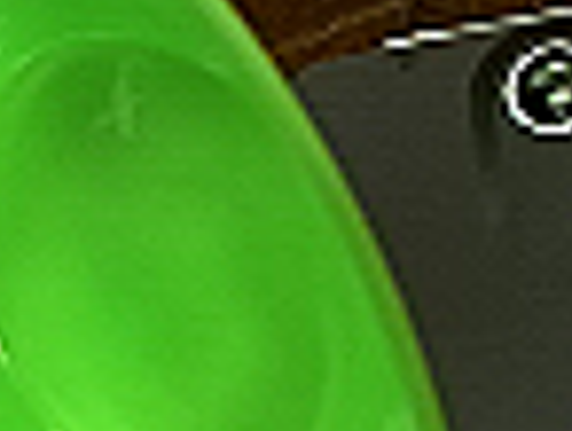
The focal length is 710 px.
In camera coordinates, the lime green bowl near (19, 254) has a depth of 17.6 centimeters.
Measured from the camera, the spot at (207, 90) is 15.2 centimeters away.
The spot at (168, 223) and the lime green bowl near (19, 254) are 4.1 centimeters apart.
The estimated depth of the spot at (293, 199) from the camera is 14.5 centimeters.
The camera's distance to the spot at (552, 82) comes out to 43.1 centimeters.
The spot at (254, 19) lies at roughly 81.1 centimeters from the camera.
The photo places the spot at (497, 301) at a depth of 42.3 centimeters.
